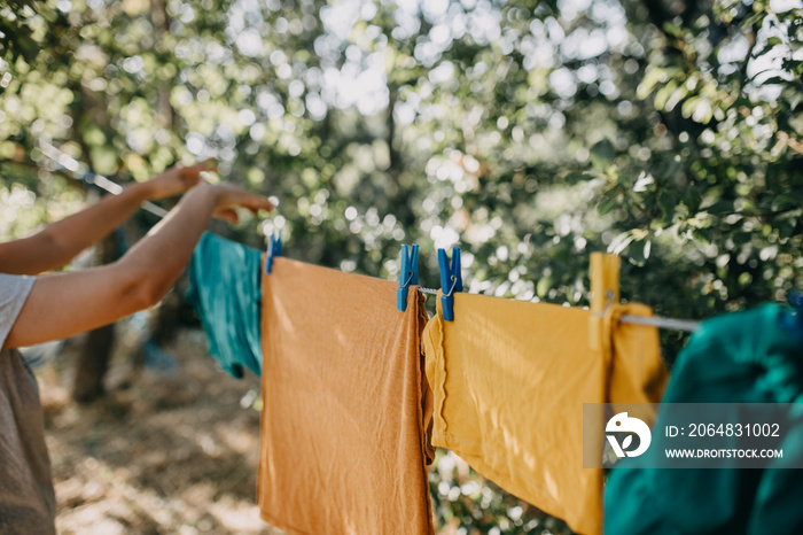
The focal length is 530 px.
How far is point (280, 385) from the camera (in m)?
0.820
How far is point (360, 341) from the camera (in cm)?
68.3
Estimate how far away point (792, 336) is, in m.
0.401
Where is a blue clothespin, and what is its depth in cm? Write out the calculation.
Location: (450, 281)
Edge pixels: (449, 320), (452, 247)
Apparent span = sqrt((452 - 449)^2 + (320 - 247)^2) = 73 px
Real span: about 8.1 cm
Distance = focal length * real span / apparent span = 530 * 8.1 / 73 = 58.8 cm
